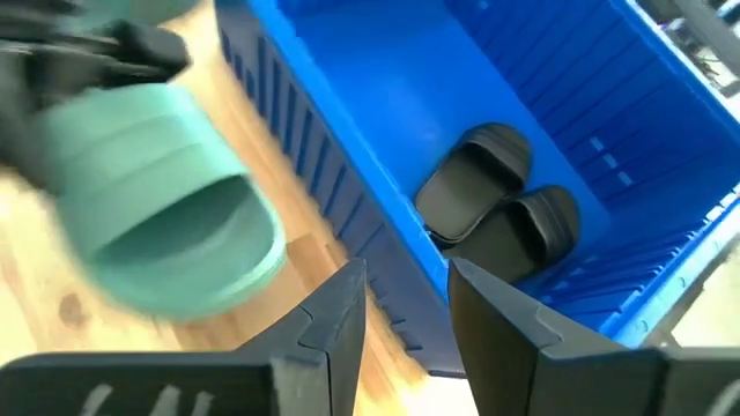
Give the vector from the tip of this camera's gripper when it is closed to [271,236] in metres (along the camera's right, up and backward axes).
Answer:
(-0.073, 0.003, -0.116)

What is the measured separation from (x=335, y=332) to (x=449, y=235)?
405 millimetres

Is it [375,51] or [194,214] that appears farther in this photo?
[375,51]

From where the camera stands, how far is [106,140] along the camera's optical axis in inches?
7.45

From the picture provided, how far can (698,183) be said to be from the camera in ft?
1.46

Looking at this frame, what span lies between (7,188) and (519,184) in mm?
568

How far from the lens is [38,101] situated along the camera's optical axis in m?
0.19

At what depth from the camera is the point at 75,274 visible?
0.35m

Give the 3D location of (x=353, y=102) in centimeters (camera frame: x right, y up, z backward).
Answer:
(-3.2, 15.2, -53.2)

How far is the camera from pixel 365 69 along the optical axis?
0.56 metres

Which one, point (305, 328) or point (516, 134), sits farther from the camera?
point (516, 134)

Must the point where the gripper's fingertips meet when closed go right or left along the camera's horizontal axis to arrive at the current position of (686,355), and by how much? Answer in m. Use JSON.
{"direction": "right", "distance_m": 0.019}

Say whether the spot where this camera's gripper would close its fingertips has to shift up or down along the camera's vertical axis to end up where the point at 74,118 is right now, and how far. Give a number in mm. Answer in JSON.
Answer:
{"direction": "up", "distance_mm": 65}

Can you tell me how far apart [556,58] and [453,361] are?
433mm

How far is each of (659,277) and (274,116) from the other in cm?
41.3

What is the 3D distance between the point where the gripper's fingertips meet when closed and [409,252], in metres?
0.16

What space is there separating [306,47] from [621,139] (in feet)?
1.51

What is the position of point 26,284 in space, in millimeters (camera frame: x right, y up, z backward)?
(-315, -67, -335)

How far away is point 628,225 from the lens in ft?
1.65

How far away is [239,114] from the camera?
0.48m

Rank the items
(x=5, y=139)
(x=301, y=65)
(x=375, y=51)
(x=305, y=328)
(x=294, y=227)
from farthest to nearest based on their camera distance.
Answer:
(x=375, y=51), (x=294, y=227), (x=301, y=65), (x=5, y=139), (x=305, y=328)

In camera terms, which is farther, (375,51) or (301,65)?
(375,51)

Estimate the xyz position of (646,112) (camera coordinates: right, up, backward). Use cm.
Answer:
(34.6, 12.4, -47.6)

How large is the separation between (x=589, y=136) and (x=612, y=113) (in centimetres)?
4.7

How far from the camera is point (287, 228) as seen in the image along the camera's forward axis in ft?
1.45

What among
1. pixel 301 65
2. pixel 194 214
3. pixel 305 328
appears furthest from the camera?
pixel 301 65

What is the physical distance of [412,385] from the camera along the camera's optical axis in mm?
416
